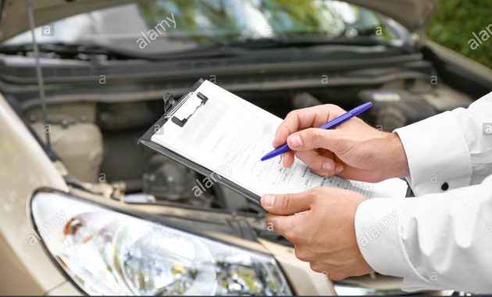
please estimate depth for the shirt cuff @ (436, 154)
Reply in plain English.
Looks like 36.1 in.
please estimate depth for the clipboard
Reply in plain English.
Looks like 34.5 in.
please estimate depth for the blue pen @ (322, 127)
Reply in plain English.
Looks like 35.5 in.
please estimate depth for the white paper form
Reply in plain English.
Looks like 34.9 in.
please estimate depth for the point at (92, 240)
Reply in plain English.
Looks like 39.2 in.
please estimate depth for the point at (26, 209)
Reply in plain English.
Looks like 39.8 in.
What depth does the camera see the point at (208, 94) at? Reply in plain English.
The point at (208, 94) sits about 36.0 in away.
